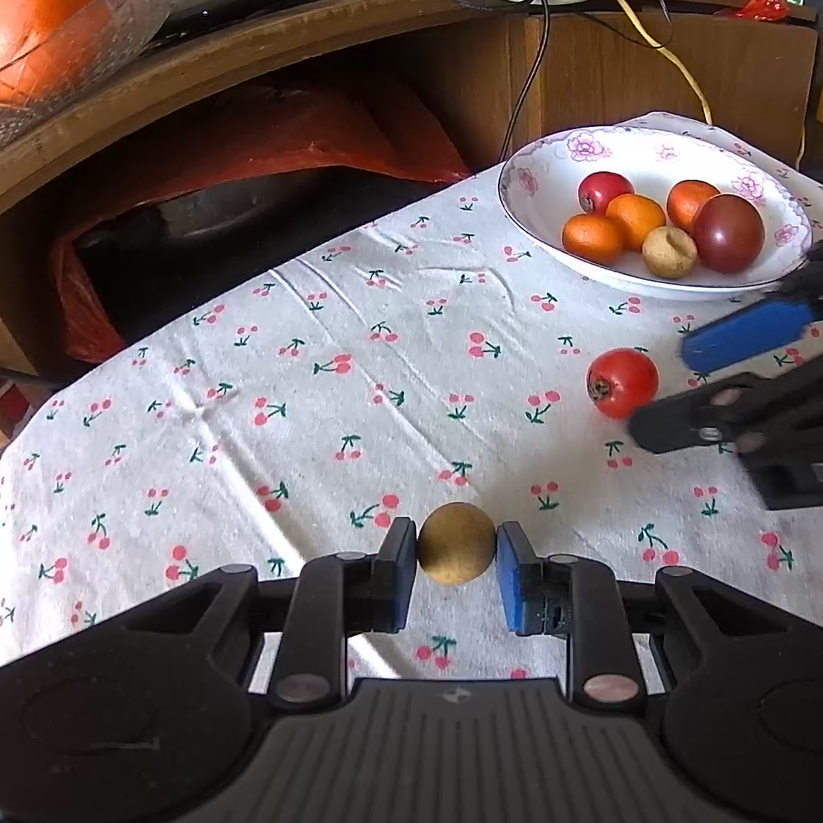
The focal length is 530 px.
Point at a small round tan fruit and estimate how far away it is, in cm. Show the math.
Position in the image: (455, 544)
Edge pixels: (456, 502), (456, 584)
Apparent span = 584 - 502 = 82 px
True span ≈ 2.3 cm
Depth = focal length * true span / apparent span = 530 * 2.3 / 82 = 14.9 cm
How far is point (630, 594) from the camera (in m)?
0.092
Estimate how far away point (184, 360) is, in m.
0.234
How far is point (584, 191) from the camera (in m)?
0.267
